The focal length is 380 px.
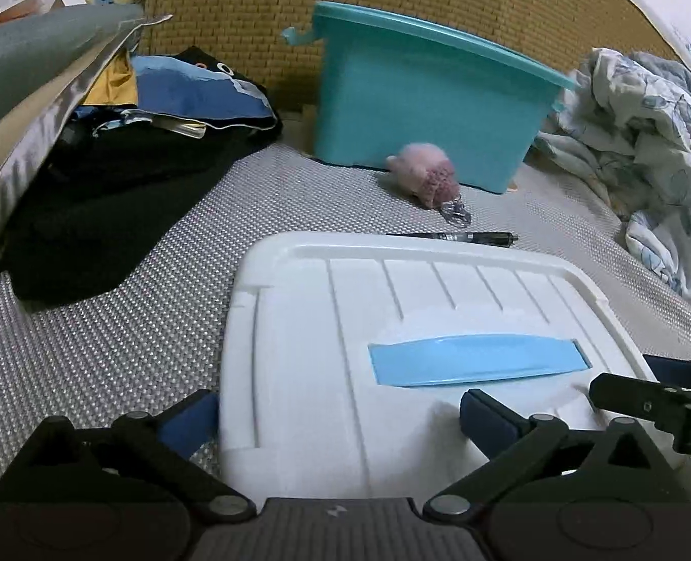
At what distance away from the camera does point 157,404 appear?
141mm

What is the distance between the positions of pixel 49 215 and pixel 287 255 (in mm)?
135

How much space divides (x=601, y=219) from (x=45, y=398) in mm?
553

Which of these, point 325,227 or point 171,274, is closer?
point 171,274

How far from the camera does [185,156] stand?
0.275 metres

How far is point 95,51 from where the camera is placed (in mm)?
245

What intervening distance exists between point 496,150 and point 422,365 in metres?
0.274

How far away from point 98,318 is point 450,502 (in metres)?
0.186

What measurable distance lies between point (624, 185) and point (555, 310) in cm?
33.5

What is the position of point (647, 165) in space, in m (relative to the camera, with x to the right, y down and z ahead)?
(0.385, -0.154, 0.354)

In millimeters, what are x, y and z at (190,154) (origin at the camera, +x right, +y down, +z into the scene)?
(-125, -104, 280)

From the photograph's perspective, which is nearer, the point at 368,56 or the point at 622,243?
the point at 368,56

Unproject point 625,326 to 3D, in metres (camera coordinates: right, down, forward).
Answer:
(0.232, 0.034, 0.251)

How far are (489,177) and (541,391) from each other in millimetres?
267

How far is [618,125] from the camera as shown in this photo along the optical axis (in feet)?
1.254

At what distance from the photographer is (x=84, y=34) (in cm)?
24.6

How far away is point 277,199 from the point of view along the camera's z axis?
0.946ft

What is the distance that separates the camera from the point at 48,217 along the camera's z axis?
149 millimetres

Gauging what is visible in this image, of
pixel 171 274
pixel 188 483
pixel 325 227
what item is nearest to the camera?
pixel 188 483

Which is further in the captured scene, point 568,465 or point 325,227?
point 325,227

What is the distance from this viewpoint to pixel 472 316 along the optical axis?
0.202 m

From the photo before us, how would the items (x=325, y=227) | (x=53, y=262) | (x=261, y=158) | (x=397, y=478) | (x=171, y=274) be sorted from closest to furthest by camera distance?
(x=397, y=478) → (x=53, y=262) → (x=171, y=274) → (x=325, y=227) → (x=261, y=158)

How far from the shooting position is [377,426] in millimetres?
141
